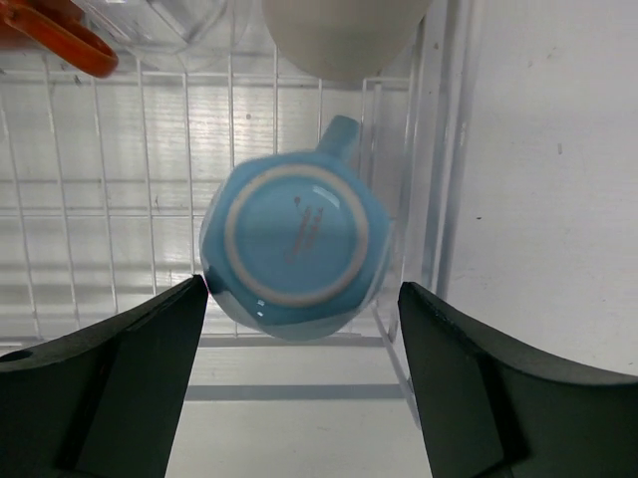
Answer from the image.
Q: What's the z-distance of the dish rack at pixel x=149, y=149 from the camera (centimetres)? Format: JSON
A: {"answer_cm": 27.6}
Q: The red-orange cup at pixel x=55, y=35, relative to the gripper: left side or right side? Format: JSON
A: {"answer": "left"}
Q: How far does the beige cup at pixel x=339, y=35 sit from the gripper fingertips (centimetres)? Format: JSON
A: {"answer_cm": 10.0}
